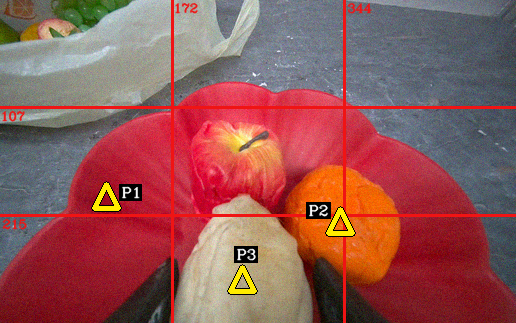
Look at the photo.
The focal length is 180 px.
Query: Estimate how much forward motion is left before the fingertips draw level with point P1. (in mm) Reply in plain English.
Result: Close to 37mm.
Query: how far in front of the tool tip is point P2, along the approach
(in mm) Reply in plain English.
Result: It's 14mm.
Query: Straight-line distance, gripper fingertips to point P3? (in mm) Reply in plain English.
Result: 28mm in a straight line.
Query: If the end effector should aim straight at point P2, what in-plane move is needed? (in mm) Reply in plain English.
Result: I'd say 53mm to the right and 15mm up.
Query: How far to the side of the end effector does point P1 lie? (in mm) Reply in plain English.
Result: 92mm to the left, roughly.
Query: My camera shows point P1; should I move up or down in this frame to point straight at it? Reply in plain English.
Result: It has to go up to point at point P1.
